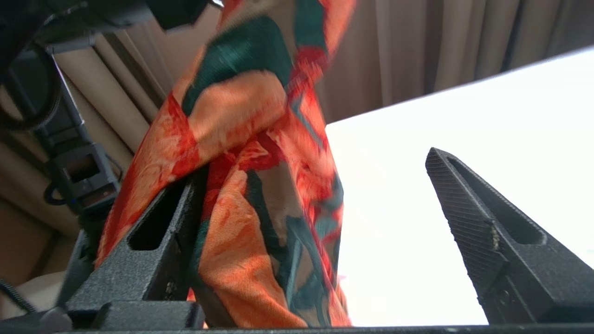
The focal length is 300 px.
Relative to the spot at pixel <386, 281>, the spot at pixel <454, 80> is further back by 901 mm.
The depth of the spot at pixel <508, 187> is 479 mm.
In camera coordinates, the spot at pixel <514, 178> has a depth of 486 mm.
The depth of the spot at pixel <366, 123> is 681 mm.
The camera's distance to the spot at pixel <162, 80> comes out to 1201 mm.
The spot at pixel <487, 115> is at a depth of 595 mm.
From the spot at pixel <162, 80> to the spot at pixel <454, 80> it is 1258 mm.
